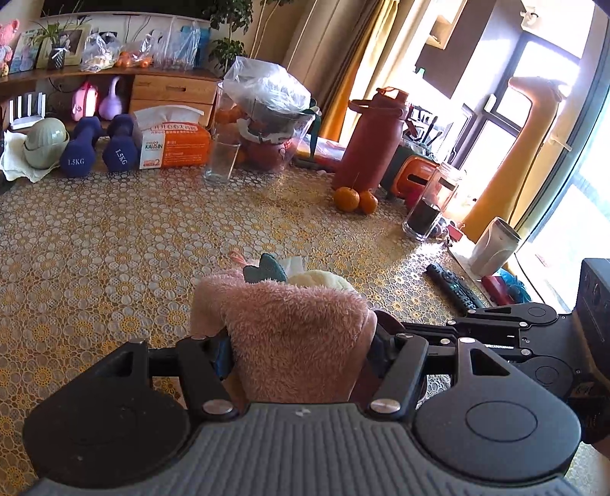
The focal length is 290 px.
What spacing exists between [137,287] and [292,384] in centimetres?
23.4

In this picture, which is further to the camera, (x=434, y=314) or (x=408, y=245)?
(x=408, y=245)

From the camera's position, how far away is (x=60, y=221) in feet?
0.906

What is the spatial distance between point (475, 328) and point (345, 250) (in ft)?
0.939

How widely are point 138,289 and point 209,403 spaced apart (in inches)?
9.96

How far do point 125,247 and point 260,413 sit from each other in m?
0.316

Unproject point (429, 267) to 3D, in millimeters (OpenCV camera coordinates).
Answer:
(240, 25, 501)

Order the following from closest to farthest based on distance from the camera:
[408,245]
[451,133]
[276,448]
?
[276,448] < [408,245] < [451,133]

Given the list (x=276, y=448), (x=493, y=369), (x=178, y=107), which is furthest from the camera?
(x=178, y=107)

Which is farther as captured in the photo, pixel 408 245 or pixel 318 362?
pixel 408 245

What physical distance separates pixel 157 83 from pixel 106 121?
354mm

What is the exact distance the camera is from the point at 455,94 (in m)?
1.892

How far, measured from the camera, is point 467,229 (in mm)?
1013

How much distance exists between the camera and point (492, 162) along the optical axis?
2.377m

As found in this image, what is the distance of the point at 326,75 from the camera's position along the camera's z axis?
1500mm

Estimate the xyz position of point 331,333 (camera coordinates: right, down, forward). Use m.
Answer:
(0.011, 0.029, 0.102)

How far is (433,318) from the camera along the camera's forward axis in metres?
0.406

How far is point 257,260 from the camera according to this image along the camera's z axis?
0.368m

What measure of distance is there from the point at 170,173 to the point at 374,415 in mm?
500

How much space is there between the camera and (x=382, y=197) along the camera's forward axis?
0.718 metres

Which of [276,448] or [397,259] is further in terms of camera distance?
[397,259]

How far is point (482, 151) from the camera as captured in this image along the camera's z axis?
8.012ft

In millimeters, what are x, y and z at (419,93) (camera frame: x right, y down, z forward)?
(897, -1219, 1784)
